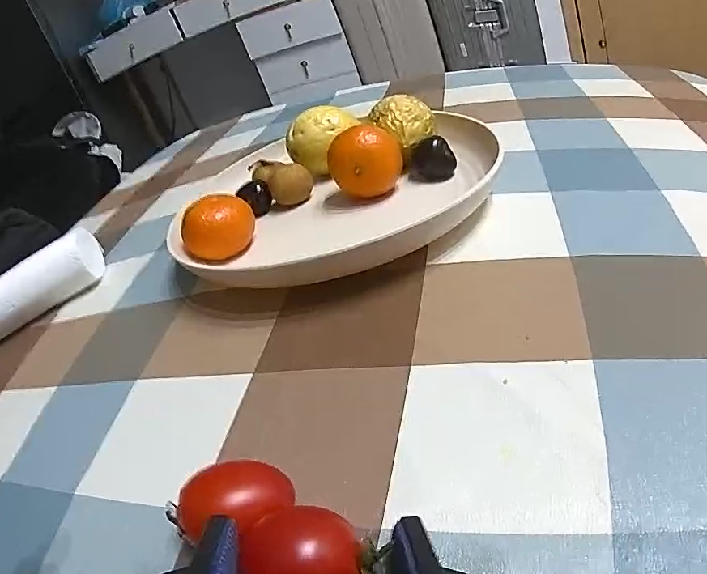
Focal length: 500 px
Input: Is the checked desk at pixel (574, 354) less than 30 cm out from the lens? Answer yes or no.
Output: yes
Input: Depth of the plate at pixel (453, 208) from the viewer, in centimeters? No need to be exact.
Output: 23 cm
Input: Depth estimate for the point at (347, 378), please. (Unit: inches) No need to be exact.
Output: 8 in
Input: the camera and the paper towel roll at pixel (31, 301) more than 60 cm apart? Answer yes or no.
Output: no
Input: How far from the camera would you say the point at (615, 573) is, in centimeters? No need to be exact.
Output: 10 cm
